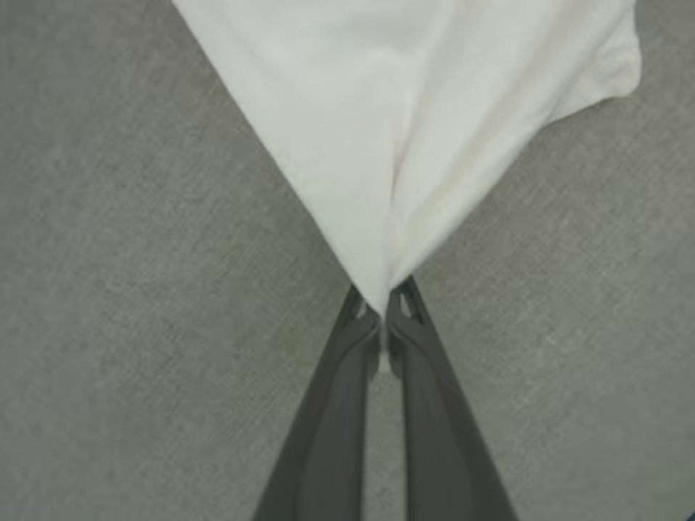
Who's closer to the camera, the spot at x=197, y=484 or the spot at x=273, y=39? Answer: The spot at x=273, y=39
Quick one: depth of the spot at x=628, y=146? Answer: 0.113 m
Let me know the depth of the spot at x=649, y=129. Answer: 0.112 m
What's the distance from my viewpoint to the spot at x=163, y=465? Answer: 0.145 m
How far is the spot at x=38, y=27 from me, looking through this camera? Answer: 0.125 m
